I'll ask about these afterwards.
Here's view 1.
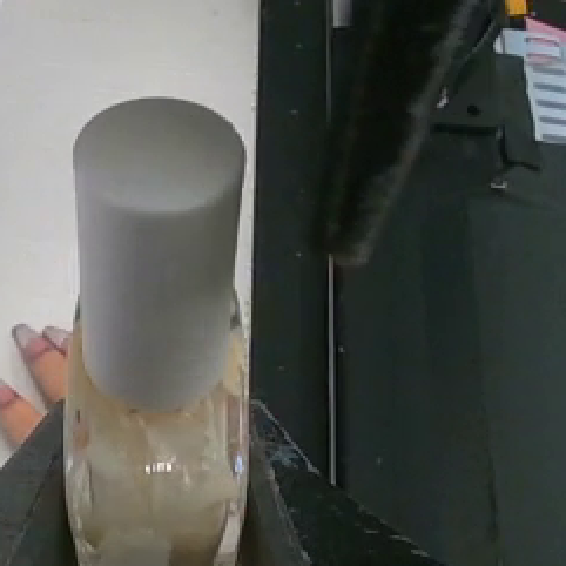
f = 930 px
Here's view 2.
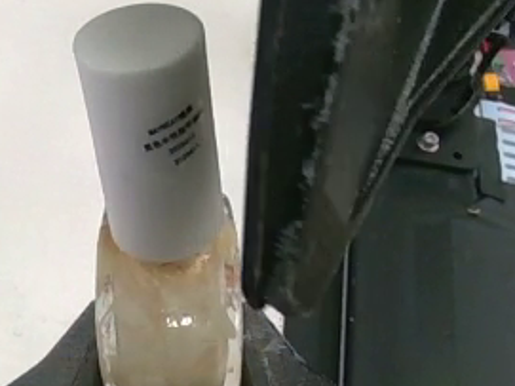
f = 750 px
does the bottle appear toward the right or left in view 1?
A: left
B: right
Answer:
A: left
